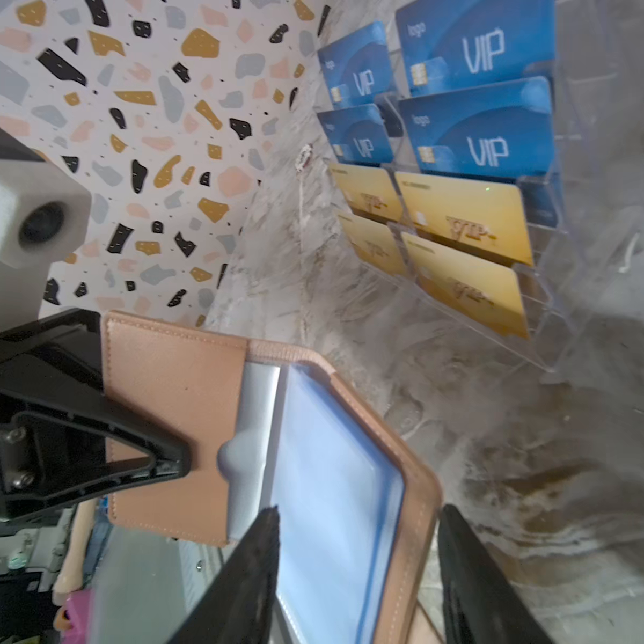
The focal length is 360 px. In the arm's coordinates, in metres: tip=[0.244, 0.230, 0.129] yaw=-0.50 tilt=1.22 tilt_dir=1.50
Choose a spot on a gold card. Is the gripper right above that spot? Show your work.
Gold card: at (474, 285)
Going straight down, the gripper lands at: (380, 527)
Error right in the image ≈ 0.009 m
Error up in the image ≈ 0.105 m
Image right, in the arm's axes = (cos(yaw), sin(yaw)) = (cos(-0.50), sin(-0.50)) = (0.878, -0.479)
Image up, in the arm's axes = (-sin(yaw), cos(yaw)) = (0.479, 0.878)
Move = error right × image right + error up × image up = 0.009 × (0.878, -0.479) + 0.105 × (0.479, 0.878) = (0.058, 0.088) m
Target = tip + move = (0.244, 0.230) + (0.058, 0.088) = (0.302, 0.318) m
Length of the move = √(0.058² + 0.088²) = 0.105 m
Lined up (within 0.02 m)? 0.105 ≥ 0.02, so no
